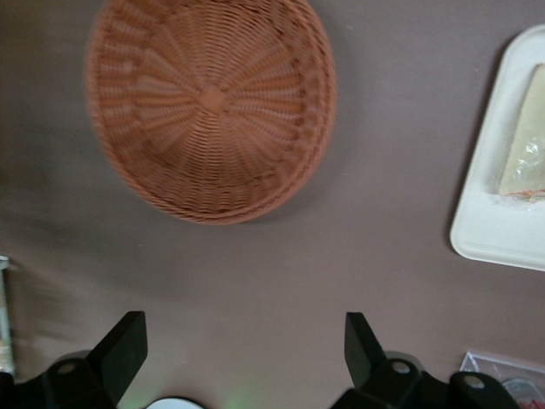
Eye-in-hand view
How far would I have to move to get from the basket seen at column 211, row 103 to the sandwich seen at column 526, row 161 in a straight line?
A. 0.38 meters
B. 0.04 meters
C. 0.17 meters
D. 0.08 meters

A.

which of the basket seen at column 211, row 103 and the spot at pixel column 30, row 340 does the camera see from farther away
A. the spot at pixel column 30, row 340
B. the basket seen at column 211, row 103

A.

What's the camera's distance to the sandwich seen at column 526, row 161?
A. 0.81 meters
B. 0.19 meters
C. 0.39 meters

C.

Along the viewing direction, how far away is the spot at pixel column 478, row 61?
A. 0.18 meters
B. 0.37 meters

B.

please estimate depth for the spot at pixel column 82, row 396
A. 0.09 meters
B. 0.28 meters
C. 0.16 meters
D. 0.05 meters

A.

From the viewpoint of this shot, is the spot at pixel column 487, row 396 under 0.06 meters away?
A. Yes
B. No

B.

Give me the range from the camera to the spot at pixel column 412, row 297.
A. 0.84 meters
B. 0.47 meters

B.

does the spot at pixel column 264, row 289 sit further than 1.1 meters away from the lens
A. Yes
B. No

B.

